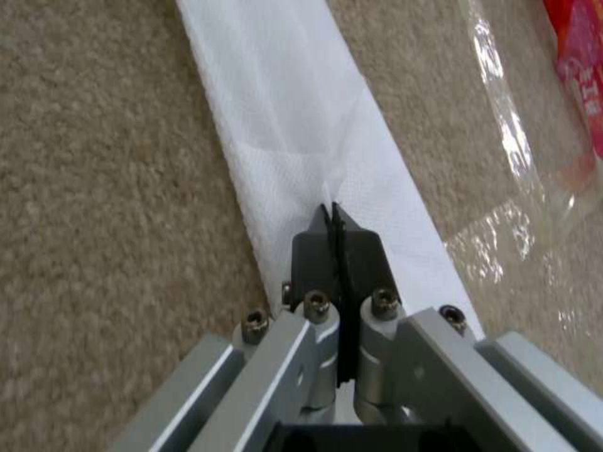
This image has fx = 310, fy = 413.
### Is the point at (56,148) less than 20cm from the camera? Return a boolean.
True

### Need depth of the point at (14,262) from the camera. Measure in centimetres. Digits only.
8.7

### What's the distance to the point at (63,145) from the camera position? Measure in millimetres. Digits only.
98

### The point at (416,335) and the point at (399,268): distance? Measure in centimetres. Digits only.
8.1

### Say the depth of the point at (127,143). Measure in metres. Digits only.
0.108

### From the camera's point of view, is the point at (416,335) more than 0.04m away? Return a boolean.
True

